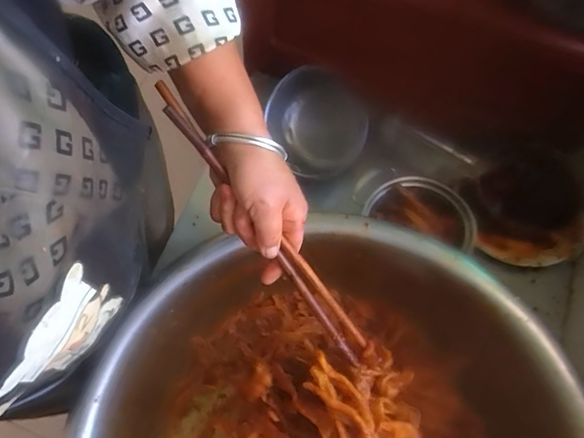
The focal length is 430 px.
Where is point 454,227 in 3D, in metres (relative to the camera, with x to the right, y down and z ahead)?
(0.234, 0.013, 0.650)

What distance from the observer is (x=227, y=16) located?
1.135 ft

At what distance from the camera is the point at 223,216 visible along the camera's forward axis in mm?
383

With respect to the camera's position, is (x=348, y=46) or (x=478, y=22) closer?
(x=478, y=22)

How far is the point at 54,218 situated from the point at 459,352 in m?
0.49

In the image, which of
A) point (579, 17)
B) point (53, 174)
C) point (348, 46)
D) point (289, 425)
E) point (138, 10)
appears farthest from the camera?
point (348, 46)

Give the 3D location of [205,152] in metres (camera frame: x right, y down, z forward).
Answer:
(-0.072, -0.056, 0.357)

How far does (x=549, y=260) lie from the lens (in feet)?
2.70

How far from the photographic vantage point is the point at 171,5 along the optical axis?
32.2 cm

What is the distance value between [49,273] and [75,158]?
6.0cm

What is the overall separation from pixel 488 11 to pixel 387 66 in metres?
0.19

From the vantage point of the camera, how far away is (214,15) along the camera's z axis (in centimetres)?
33.8

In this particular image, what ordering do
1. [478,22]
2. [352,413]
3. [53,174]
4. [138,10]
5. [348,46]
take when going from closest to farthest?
[53,174] < [138,10] < [352,413] < [478,22] < [348,46]

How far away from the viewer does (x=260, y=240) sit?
375 millimetres

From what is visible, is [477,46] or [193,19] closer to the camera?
[193,19]

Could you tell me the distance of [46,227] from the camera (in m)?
0.20

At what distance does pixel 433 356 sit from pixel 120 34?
0.51 metres

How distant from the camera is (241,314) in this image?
643 mm

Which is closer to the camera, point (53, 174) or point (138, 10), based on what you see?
point (53, 174)

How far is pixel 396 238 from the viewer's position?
0.54 m

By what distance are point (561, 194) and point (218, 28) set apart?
648 millimetres

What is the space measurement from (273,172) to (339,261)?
0.24 meters

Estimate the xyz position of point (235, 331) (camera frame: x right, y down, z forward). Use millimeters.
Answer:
(-85, 167, 641)
